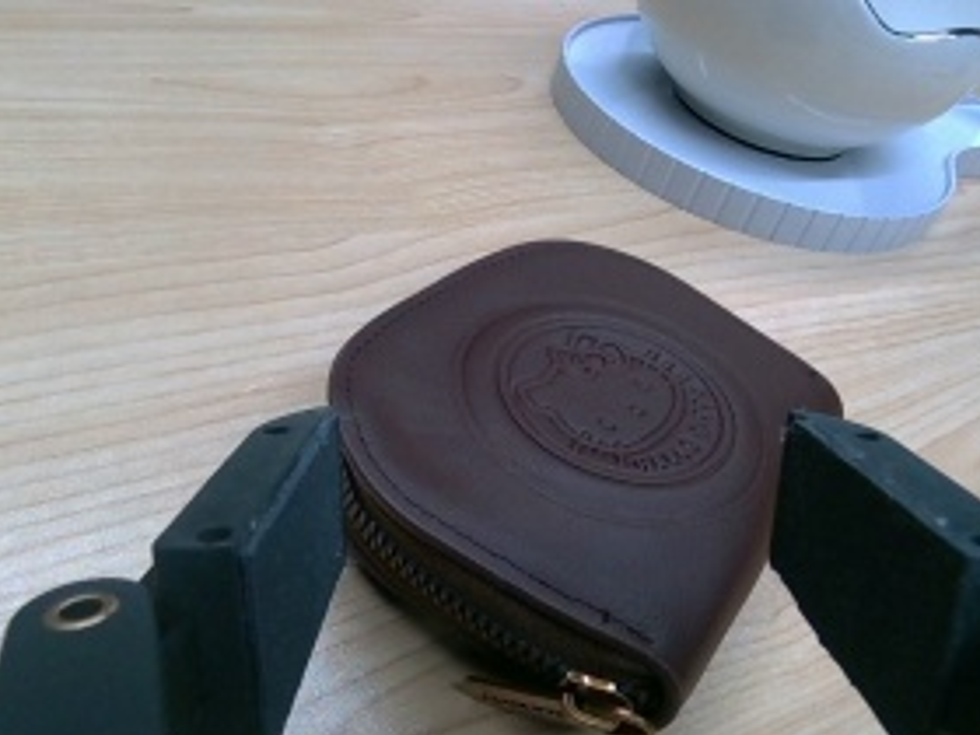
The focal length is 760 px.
Question: Estimate the camera's range to the brown leather zip pouch. Roughly is fine.
Answer: 6 inches

Question: how wide would u say the brown leather zip pouch is
Roughly is fine.
Answer: 3 inches

